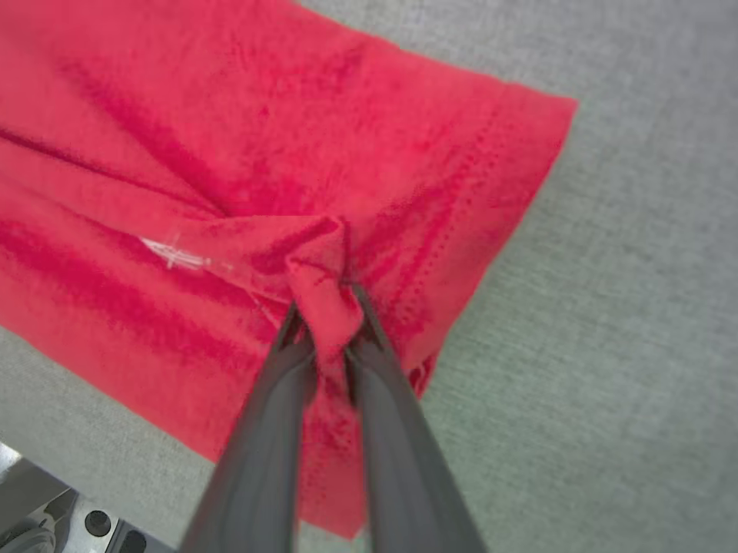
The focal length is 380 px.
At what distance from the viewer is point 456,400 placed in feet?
0.370

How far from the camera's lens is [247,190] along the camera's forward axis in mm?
106

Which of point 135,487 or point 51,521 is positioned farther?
point 51,521

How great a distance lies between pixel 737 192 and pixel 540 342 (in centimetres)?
6.6

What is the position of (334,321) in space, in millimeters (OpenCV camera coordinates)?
(-8, 10, 83)

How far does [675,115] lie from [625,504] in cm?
10.9

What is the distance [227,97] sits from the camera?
104 mm

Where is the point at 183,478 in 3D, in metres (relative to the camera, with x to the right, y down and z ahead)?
(-0.064, 0.070, 0.122)

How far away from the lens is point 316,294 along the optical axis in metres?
0.088

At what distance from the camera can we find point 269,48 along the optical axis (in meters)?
0.102

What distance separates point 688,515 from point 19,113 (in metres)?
0.234

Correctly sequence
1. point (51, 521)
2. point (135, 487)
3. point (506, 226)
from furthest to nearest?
point (51, 521)
point (135, 487)
point (506, 226)

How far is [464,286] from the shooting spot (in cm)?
10.4

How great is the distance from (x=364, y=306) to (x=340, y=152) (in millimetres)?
45

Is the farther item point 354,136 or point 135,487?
point 135,487

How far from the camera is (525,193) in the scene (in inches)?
3.91

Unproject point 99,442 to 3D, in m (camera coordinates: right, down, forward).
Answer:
(-0.097, 0.060, 0.124)

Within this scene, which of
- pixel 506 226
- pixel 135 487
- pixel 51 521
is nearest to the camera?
pixel 506 226

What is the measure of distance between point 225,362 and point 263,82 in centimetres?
8.4

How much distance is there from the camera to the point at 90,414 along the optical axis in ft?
0.402

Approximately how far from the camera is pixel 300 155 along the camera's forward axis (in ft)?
0.345
